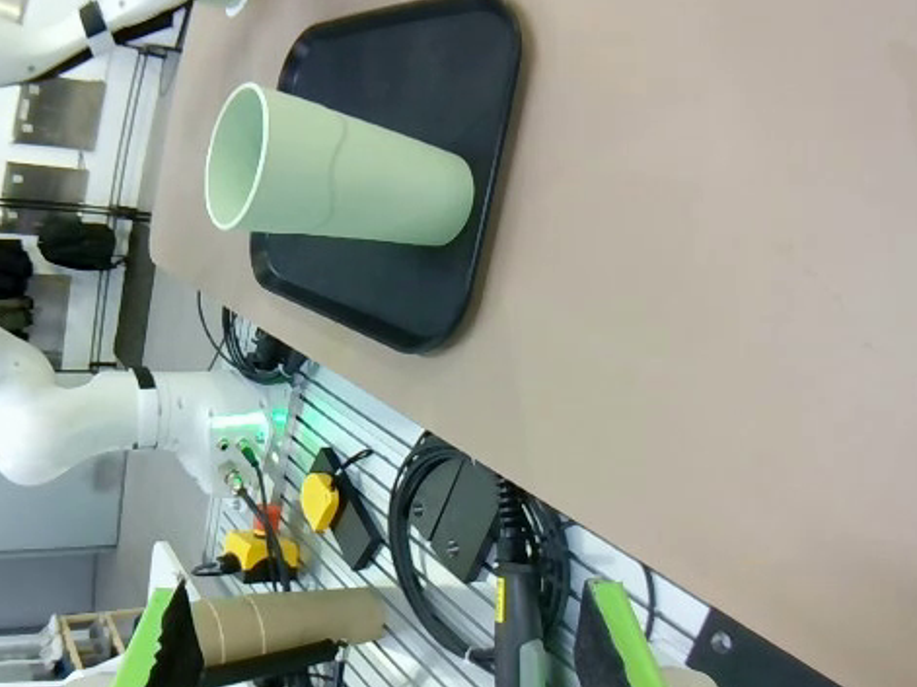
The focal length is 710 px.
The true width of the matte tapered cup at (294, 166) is 73 mm.
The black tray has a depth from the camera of 495 mm.
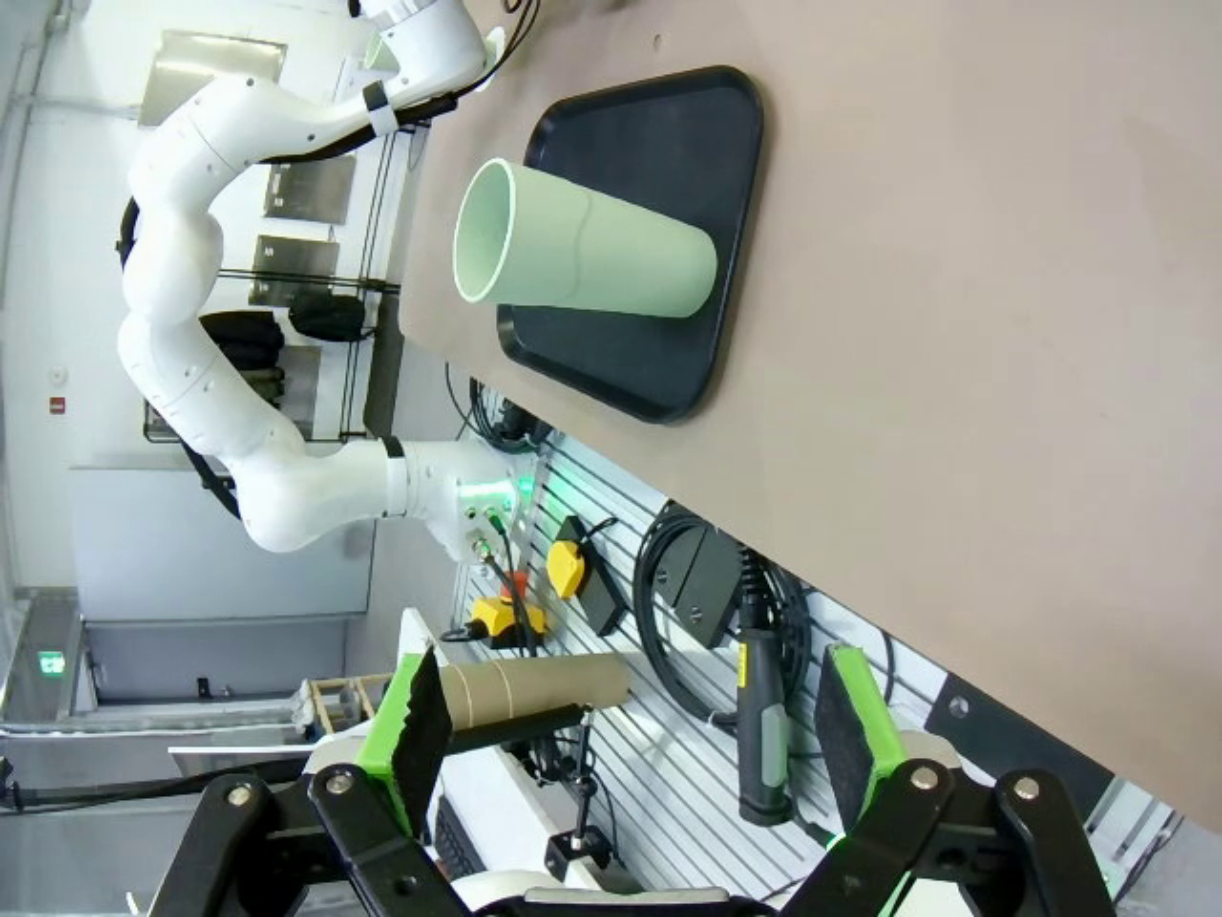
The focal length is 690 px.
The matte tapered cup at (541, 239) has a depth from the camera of 366 mm.
